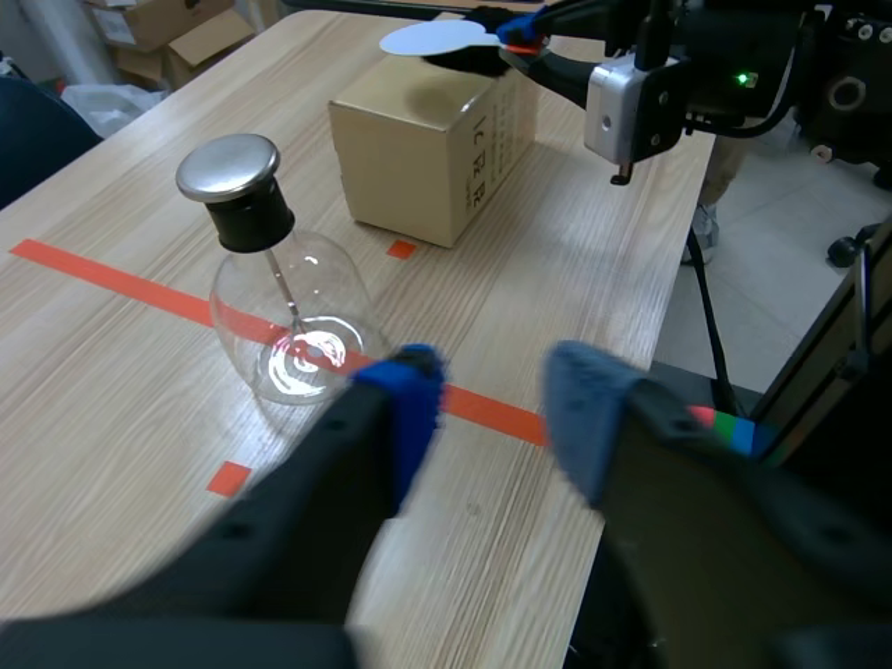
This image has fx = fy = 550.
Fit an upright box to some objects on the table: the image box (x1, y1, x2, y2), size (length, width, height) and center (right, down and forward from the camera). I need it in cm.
- clear glass bottle: [177, 134, 389, 404]; [7.7, 6.2, 15.2]; [-9.1, -2.3, 30.7] cm

